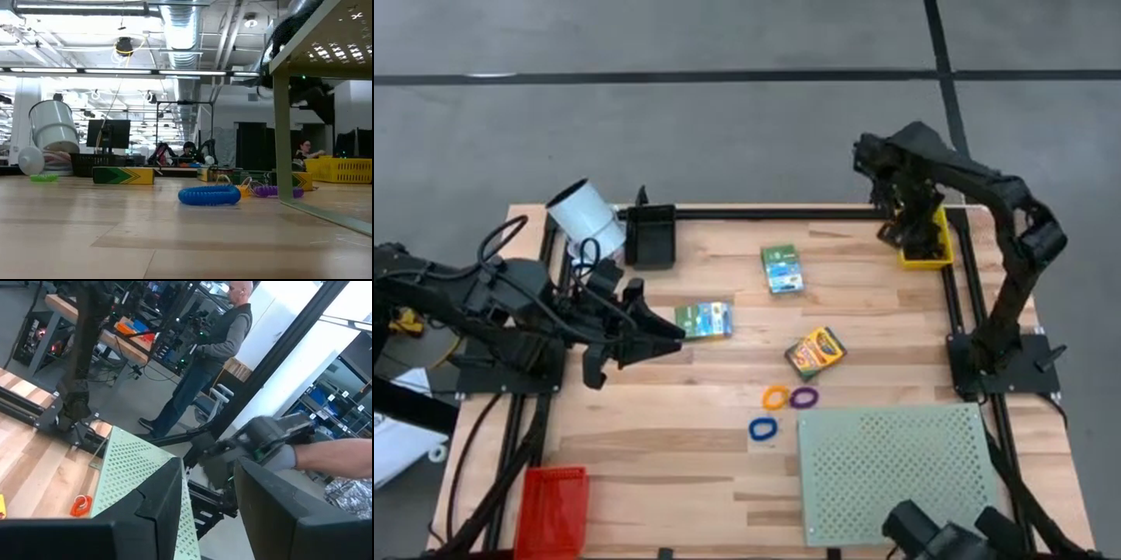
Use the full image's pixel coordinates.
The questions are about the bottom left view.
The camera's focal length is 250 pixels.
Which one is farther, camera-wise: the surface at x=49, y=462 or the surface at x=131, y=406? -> the surface at x=131, y=406
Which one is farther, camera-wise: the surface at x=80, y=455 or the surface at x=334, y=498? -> the surface at x=334, y=498
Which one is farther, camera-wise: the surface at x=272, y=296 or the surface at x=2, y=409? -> the surface at x=272, y=296
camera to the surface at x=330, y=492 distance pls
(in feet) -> 10.3 ft
